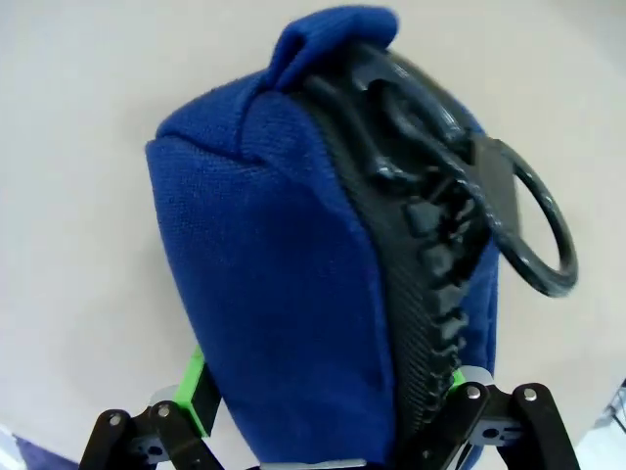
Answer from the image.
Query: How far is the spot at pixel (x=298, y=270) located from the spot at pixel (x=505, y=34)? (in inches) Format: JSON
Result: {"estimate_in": 6.4}
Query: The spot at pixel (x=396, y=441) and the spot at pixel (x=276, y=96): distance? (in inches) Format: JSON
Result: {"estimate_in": 3.6}
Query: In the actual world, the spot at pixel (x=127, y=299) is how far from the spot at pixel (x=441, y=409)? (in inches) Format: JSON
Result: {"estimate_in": 5.7}
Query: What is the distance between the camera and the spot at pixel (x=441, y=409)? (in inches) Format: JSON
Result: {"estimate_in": 3.3}
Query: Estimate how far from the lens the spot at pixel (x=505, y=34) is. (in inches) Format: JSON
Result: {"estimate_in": 5.5}
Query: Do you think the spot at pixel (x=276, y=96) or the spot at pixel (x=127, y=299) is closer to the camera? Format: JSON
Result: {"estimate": "spot at pixel (x=276, y=96)"}
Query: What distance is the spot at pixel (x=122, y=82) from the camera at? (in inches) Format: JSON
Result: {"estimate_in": 5.0}
